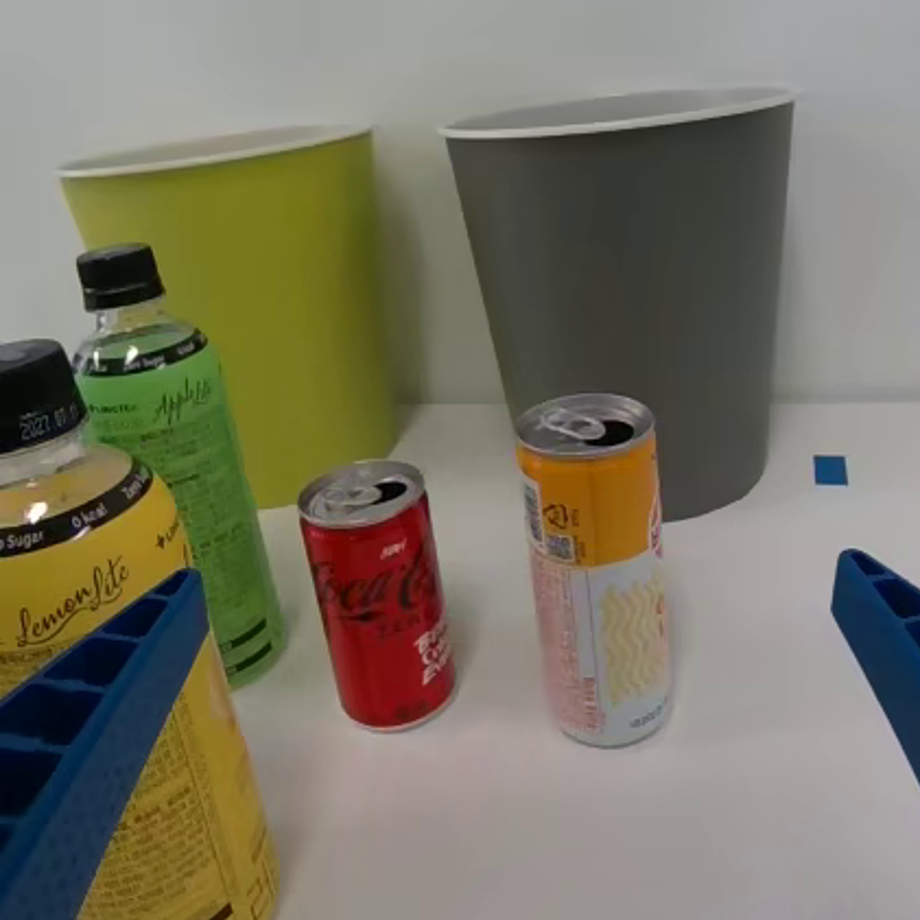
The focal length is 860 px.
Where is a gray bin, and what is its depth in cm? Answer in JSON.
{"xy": [656, 250], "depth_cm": 43.2}
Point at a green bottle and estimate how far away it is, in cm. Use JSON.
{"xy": [151, 385], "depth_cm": 35.0}
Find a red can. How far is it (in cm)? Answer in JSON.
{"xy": [370, 545], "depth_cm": 32.5}
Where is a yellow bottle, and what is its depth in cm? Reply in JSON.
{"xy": [195, 866], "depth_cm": 25.5}
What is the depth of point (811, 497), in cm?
50.6
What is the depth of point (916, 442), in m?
0.55
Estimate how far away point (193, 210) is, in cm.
48.1
